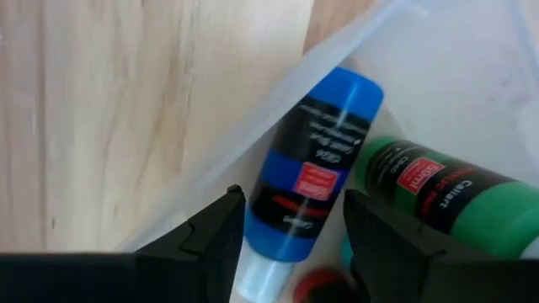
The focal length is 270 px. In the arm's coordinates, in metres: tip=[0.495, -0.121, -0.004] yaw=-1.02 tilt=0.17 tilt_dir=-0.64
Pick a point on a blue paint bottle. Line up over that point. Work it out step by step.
Blue paint bottle: pixel (313, 172)
Going straight down, the gripper lands at: (297, 200)
Offset right in the picture ≈ 0.003 m
Offset up in the picture ≈ 0.016 m
Picture right, in the arm's axes = (cos(yaw), sin(yaw)) = (cos(-1.02), sin(-1.02)) = (0.523, -0.852)
Picture up, in the arm's axes = (-sin(yaw), cos(yaw)) = (0.852, 0.523)
Move = offset right * picture right + offset up * picture up = 0.003 * (0.523, -0.852) + 0.016 * (0.852, 0.523) = (0.015, 0.006) m
Goal = tip + move = (0.495, -0.121) + (0.015, 0.006) = (0.510, -0.115) m
Distance to move = sqrt(0.015^2 + 0.006^2) = 0.016 m
Lined up before the move (within 0.02 m)? 0.016 < 0.02, so yes
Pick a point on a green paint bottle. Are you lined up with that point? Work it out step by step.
Green paint bottle: pixel (438, 194)
Going straight down, the gripper lands at: (297, 200)
Offset right in the picture ≈ 0.036 m
Offset up in the picture ≈ 0.014 m
Picture right, in the arm's axes = (cos(yaw), sin(yaw)) = (cos(-1.02), sin(-1.02)) = (0.523, -0.852)
Picture up, in the arm's axes = (-sin(yaw), cos(yaw)) = (0.852, 0.523)
Move = offset right * picture right + offset up * picture up = 0.036 * (0.523, -0.852) + 0.014 * (0.852, 0.523) = (0.031, -0.023) m
Goal = tip + move = (0.495, -0.121) + (0.031, -0.023) = (0.526, -0.144) m
Distance to move = sqrt(0.031^2 + (-0.023)^2) = 0.039 m
Lined up (within 0.02 m)? 0.039 >= 0.02, so no
